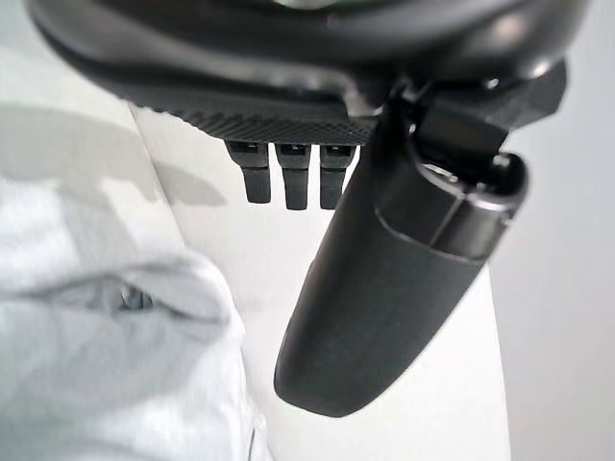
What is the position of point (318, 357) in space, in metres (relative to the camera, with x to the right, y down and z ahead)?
(-0.001, 0.033, 0.082)

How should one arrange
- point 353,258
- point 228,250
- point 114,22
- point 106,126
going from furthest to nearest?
point 228,250
point 106,126
point 353,258
point 114,22

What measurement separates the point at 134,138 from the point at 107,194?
0.082m

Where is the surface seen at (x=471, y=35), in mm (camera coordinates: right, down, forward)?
(22, -31, 43)

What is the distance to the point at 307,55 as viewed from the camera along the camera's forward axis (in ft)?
0.150

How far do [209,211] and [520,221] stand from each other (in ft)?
1.303

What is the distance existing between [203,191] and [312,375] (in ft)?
0.917

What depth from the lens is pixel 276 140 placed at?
7.7 centimetres

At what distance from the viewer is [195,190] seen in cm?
31.5

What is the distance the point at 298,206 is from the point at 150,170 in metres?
0.211

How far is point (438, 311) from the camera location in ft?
0.219

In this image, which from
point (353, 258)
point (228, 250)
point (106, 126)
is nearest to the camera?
point (353, 258)

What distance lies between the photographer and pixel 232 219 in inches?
12.90

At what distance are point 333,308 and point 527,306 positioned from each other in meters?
0.463

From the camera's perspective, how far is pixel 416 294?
64 mm

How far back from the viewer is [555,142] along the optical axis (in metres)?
0.365

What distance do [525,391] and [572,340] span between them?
10.6 centimetres

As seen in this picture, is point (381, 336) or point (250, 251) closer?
point (381, 336)

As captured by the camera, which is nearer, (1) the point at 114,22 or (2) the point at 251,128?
(1) the point at 114,22

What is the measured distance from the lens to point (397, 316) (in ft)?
0.223

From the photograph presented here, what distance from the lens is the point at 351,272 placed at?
0.065 meters

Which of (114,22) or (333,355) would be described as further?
(333,355)

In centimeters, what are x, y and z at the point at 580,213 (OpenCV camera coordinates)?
(34.6, -3.7, 38.8)
